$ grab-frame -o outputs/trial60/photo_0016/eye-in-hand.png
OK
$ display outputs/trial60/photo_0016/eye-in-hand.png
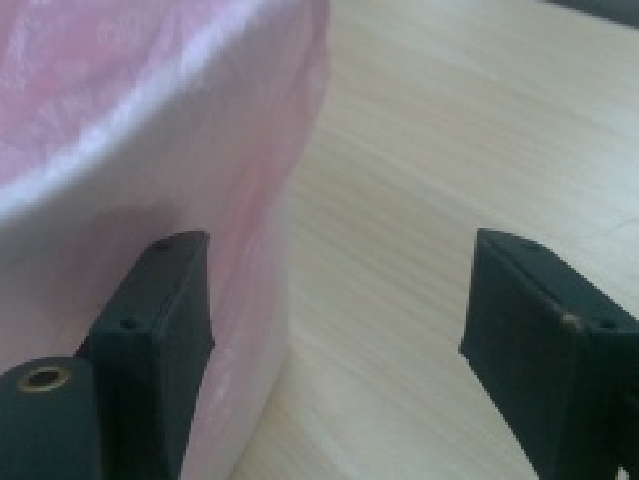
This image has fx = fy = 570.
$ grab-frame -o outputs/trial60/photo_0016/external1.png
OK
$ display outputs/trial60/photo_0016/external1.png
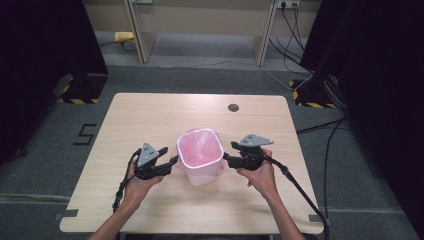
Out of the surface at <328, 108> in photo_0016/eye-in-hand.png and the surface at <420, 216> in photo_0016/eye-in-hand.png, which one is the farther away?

The surface at <328, 108> in photo_0016/eye-in-hand.png

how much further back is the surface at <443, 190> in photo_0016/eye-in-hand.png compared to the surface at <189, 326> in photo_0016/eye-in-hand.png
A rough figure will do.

Around 21 centimetres

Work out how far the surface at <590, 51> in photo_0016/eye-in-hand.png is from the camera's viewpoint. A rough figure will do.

Around 38 centimetres

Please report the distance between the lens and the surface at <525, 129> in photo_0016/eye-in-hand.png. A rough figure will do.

Around 33 centimetres

